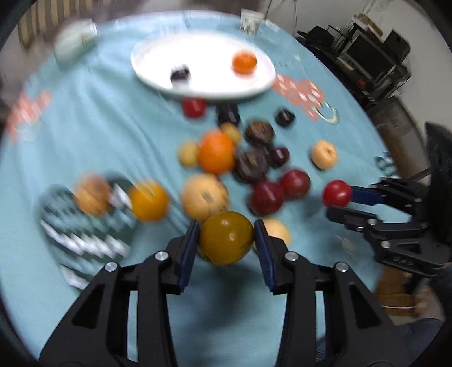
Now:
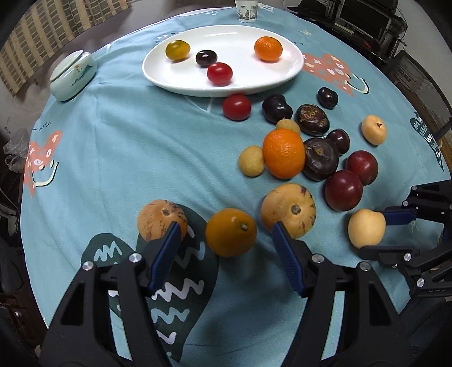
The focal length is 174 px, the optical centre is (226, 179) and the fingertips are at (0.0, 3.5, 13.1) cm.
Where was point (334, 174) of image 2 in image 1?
[260, 181]
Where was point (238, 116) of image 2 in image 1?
[192, 116]
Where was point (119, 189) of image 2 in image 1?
[82, 154]
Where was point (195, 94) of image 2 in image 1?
[162, 90]
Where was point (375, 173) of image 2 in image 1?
[304, 191]
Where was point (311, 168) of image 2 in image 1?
[238, 170]
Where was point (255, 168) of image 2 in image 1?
[189, 159]
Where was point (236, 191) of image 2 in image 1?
[169, 174]
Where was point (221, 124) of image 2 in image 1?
[177, 120]
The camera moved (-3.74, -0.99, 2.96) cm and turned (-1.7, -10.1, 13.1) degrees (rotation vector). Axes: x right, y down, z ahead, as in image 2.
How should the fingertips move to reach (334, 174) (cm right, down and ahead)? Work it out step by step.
In image 1: (260, 181)
Lens distortion: too large to triangulate
Depth by eye ≈ 13.9 cm
Right of the camera ≈ 10.0 cm
Down from the camera ≈ -0.4 cm
From the fingertips = (right, down, depth) − fingertips = (10.0, -0.4, 13.9) − (0.0, 3.5, 13.1) = (10.0, -3.9, 0.8) cm
Would the fingertips close on that exact spot? no
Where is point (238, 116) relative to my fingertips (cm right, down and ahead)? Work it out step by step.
In image 1: (192, 116)
Lens distortion: too large to triangulate
Depth by eye ≈ 18.0 cm
Right of the camera ≈ 1.3 cm
Down from the camera ≈ -6.9 cm
From the fingertips = (right, down, depth) − fingertips = (1.3, -6.9, 18.0) − (0.0, 3.5, 13.1) = (1.3, -10.4, 4.9) cm
Would the fingertips close on that exact spot? no
